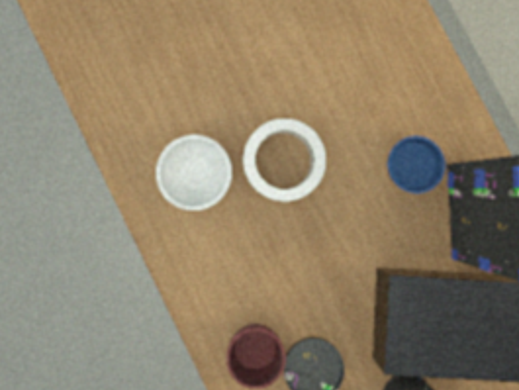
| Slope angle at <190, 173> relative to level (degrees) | 2 |
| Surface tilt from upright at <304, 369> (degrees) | 90 |
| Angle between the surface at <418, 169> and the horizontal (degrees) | 0 |
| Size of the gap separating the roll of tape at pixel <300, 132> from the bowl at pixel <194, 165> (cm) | 1.7 |
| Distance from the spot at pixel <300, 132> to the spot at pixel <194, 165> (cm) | 14.9 |
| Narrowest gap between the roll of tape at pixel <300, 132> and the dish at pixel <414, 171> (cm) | 8.5 |
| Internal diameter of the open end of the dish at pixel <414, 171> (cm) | 6.8 |
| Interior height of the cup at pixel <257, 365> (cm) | 4.9 |
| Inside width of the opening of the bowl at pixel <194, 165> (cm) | 8.6 |
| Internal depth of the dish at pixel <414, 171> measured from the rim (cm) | 1.8 |
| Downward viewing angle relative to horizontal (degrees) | 88 |
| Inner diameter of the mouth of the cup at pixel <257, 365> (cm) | 6.5 |
